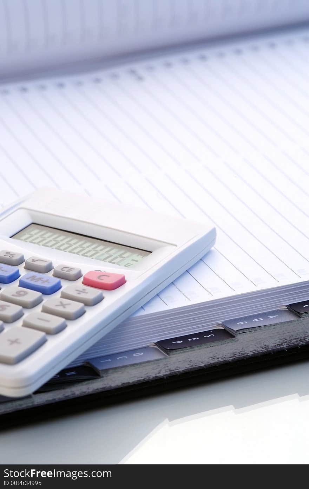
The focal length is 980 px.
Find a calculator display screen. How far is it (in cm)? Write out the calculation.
Position in the image: (81, 245)
Edges: (11, 236), (148, 255)
Size in pixels = √((148 - 11)² + (255 - 236)²) = 138 px
Actual size ≈ 4.2 cm
Depth = focal length × actual size / size in pixels = 980 × 4.2 / 138 = 29.8 cm
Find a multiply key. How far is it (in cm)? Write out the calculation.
Position in the image: (63, 308)
Edges: (43, 305), (84, 311)
Size in pixels = √((84 - 43)² + (311 - 305)²) = 41 px
Actual size ≈ 1.1 cm
Depth = focal length × actual size / size in pixels = 980 × 1.1 / 41 = 26.3 cm
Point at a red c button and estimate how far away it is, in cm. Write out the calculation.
Position in the image: (103, 280)
Edges: (83, 279), (125, 281)
Size in pixels = √((125 - 83)² + (281 - 279)²) = 42 px
Actual size ≈ 1.2 cm
Depth = focal length × actual size / size in pixels = 980 × 1.2 / 42 = 28.0 cm
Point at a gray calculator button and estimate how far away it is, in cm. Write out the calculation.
Position in the image: (44, 323)
Edges: (24, 319), (66, 325)
Size in pixels = √((66 - 24)² + (325 - 319)²) = 42 px
Actual size ≈ 1.1 cm
Depth = focal length × actual size / size in pixels = 980 × 1.1 / 42 = 25.7 cm
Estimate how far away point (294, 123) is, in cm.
39.1
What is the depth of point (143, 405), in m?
0.27
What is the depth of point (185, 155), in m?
0.37
